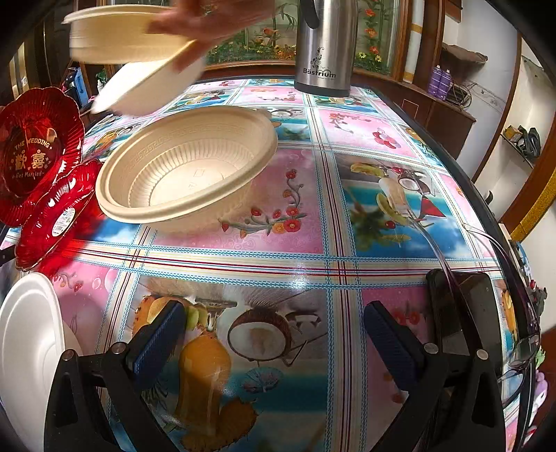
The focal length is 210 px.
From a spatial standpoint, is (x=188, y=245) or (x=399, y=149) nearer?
(x=188, y=245)

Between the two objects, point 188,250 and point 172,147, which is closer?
point 188,250

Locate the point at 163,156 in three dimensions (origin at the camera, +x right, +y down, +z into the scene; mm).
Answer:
(-105, -78, 171)

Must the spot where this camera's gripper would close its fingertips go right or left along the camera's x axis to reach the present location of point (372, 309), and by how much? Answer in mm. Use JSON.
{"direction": "right", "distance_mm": 49}

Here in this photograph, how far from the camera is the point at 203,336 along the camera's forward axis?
0.104m

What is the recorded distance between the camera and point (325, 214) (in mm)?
156

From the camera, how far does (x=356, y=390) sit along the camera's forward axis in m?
0.085

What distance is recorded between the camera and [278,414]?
79 mm

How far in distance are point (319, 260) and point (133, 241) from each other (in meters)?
0.140

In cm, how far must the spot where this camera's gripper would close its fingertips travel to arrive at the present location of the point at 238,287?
2.5

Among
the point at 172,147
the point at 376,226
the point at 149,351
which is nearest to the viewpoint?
the point at 149,351

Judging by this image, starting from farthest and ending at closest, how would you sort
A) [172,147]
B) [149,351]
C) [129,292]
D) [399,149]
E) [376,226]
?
[399,149], [172,147], [376,226], [129,292], [149,351]

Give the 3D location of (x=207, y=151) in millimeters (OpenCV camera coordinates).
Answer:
(-62, -82, 180)

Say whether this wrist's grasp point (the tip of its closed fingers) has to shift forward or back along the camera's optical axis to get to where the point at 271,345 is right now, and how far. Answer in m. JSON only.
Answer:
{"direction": "back", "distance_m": 0.027}

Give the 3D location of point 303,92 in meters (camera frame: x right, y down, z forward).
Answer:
(0.059, -0.305, 0.362)

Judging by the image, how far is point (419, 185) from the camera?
184 millimetres

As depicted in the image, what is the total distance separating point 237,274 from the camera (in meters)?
0.127

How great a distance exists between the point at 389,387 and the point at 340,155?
210 mm

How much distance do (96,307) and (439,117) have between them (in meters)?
1.546

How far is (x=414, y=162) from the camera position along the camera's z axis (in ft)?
0.691

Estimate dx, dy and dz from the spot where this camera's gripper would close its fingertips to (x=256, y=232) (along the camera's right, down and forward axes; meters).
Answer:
(-0.014, -0.042, 0.017)

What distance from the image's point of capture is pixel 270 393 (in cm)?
8.7

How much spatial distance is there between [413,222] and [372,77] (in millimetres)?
1226

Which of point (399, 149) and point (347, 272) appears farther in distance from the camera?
point (399, 149)

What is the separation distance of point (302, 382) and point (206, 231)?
0.379 feet

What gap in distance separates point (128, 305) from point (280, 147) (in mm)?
203

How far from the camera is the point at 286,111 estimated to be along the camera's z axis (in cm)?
28.3
